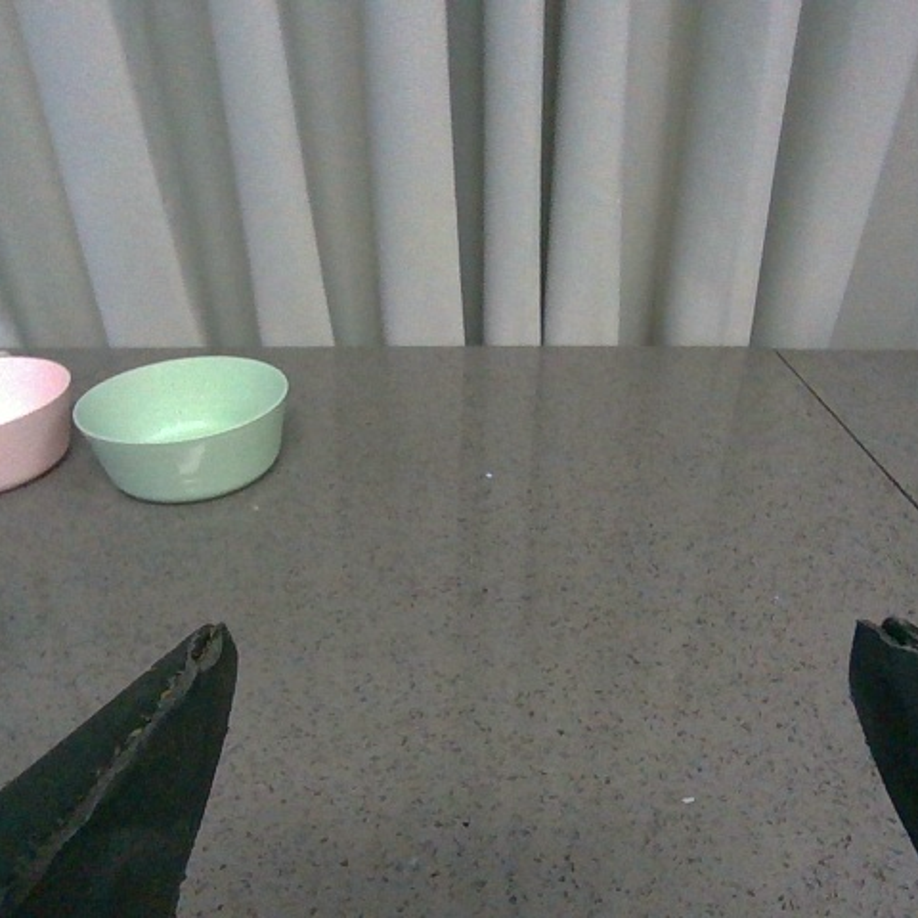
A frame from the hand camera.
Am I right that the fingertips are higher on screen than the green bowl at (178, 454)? no
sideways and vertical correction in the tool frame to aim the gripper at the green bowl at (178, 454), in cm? left by 15.5 cm / down by 12.2 cm
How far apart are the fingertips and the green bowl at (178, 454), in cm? roughly 33.4 cm
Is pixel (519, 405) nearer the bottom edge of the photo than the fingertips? no
